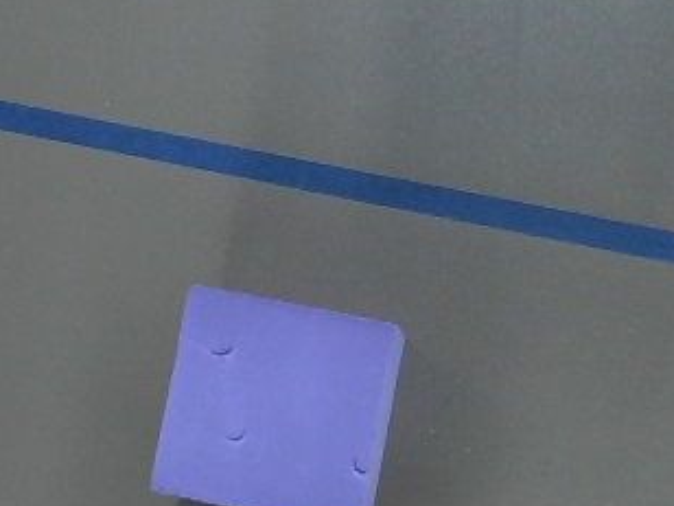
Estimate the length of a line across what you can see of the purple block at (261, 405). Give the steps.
True span: about 6.3 cm
Edge pixels: (169, 388), (386, 430)
Span in the image = sqrt((386 - 169)^2 + (430 - 388)^2) = 221 px
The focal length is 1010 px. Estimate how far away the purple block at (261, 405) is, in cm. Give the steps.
Depth = focal length * true span / span in the image = 1010 * 6.3 / 221 = 28.8 cm
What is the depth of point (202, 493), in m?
0.285
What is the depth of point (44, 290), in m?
0.353
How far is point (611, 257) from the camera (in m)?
0.335
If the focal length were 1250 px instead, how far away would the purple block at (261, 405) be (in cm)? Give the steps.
Depth = focal length * true span / span in the image = 1250 * 6.3 / 221 = 35.6 cm
